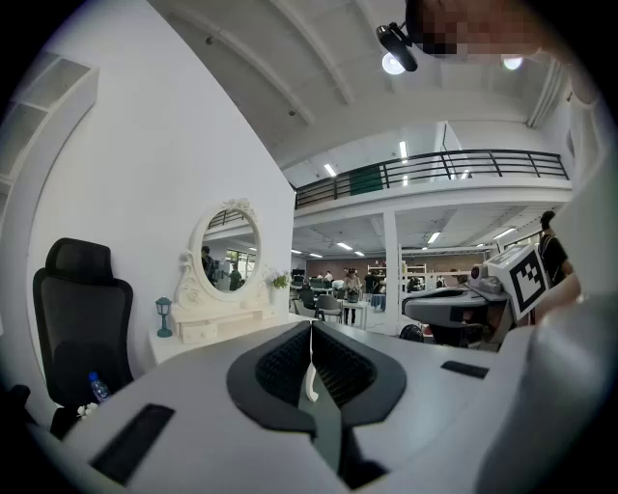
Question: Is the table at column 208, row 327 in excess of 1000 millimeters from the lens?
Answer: no

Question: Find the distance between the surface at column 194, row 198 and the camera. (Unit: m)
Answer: 0.707 meters

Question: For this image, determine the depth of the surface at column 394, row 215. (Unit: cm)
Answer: 286.5 centimeters

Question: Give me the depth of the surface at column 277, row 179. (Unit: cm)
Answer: 144.5 centimeters

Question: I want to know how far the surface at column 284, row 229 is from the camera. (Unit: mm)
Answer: 1481 millimeters

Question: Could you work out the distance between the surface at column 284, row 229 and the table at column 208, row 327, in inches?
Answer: 43.0 inches

